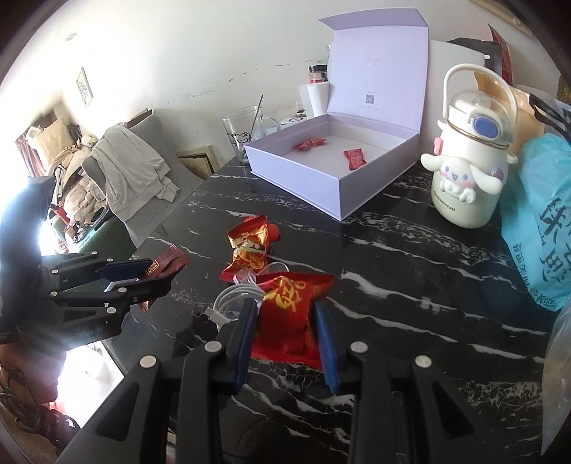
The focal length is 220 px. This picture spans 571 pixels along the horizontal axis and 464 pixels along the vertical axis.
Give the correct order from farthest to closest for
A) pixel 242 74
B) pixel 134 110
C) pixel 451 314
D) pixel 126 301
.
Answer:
1. pixel 134 110
2. pixel 242 74
3. pixel 451 314
4. pixel 126 301

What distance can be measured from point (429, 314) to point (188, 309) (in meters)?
0.242

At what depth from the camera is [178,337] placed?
19.6 cm

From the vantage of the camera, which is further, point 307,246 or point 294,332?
point 307,246

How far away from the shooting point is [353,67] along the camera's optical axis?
316 millimetres

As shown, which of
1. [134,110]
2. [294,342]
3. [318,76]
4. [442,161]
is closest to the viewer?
[294,342]

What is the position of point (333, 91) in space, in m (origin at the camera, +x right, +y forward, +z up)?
(0.107, 0.384, 0.339)

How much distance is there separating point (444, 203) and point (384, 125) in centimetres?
21.5

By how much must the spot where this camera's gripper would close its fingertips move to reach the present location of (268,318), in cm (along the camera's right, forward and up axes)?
(-0.9, -2.4, 0.1)

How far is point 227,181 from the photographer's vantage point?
0.397m

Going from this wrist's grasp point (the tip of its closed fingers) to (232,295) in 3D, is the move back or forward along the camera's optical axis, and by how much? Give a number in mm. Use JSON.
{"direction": "forward", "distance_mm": 57}

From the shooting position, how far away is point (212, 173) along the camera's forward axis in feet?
3.353

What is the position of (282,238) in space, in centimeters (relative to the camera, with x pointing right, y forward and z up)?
(-0.2, 26.1, 1.0)

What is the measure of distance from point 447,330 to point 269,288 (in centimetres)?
16.3

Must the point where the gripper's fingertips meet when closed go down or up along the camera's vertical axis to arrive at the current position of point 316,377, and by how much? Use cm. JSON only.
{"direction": "down", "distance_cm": 6.6}

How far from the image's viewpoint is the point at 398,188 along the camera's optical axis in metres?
0.283

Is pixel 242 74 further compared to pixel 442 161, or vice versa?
pixel 242 74

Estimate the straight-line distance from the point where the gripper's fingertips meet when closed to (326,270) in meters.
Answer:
0.099

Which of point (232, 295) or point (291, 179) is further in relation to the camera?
point (291, 179)

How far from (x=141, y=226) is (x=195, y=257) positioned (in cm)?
70.4

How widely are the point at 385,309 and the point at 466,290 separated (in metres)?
0.095

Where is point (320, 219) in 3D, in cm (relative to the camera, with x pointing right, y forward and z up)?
(4.6, 27.1, 3.4)

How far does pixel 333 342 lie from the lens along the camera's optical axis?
7.6cm

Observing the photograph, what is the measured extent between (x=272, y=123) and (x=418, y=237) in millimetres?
333

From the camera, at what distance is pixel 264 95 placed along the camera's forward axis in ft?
2.059

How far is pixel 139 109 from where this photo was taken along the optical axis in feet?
2.950

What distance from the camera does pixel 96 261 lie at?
15.2 centimetres
